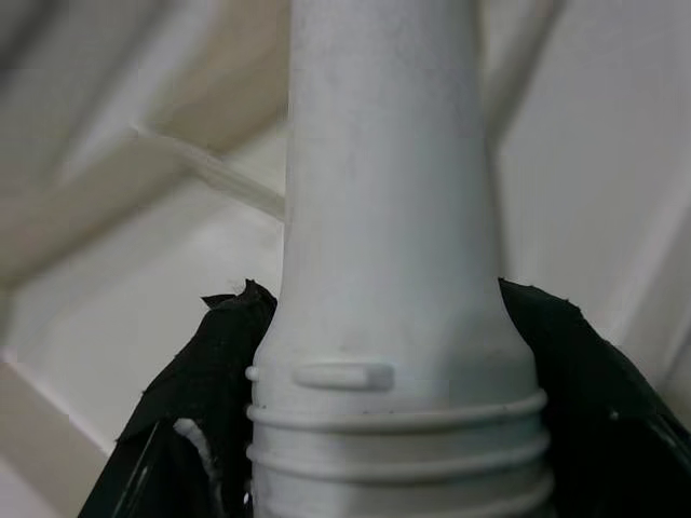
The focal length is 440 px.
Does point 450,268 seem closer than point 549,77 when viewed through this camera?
Yes

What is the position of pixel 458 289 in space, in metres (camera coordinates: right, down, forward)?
(0.016, 0.005, 0.065)

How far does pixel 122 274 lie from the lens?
178mm

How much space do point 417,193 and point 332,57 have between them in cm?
2.9

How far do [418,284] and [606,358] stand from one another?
0.100ft

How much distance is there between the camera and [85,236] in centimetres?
18.4

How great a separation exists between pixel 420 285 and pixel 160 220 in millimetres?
143

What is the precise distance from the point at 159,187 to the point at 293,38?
109 millimetres

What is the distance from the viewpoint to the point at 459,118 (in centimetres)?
7.4

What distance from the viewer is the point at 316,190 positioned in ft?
0.234

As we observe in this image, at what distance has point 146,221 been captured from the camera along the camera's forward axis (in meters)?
0.177

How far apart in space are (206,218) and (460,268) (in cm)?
12.6

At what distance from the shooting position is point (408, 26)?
0.243 feet

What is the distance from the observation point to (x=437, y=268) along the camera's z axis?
0.065 m

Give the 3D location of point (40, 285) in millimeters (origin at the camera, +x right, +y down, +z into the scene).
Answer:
(-135, 12, 188)

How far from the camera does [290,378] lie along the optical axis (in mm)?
63

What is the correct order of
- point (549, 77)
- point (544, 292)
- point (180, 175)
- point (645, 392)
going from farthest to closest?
point (180, 175), point (549, 77), point (544, 292), point (645, 392)

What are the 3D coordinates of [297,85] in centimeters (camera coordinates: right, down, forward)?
(-1.0, -3.2, 8.0)

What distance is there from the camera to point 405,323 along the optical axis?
6.2 centimetres

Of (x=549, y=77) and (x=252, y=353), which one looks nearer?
(x=252, y=353)

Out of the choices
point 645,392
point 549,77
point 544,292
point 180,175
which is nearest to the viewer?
point 645,392

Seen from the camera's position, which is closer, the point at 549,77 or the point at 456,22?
the point at 456,22
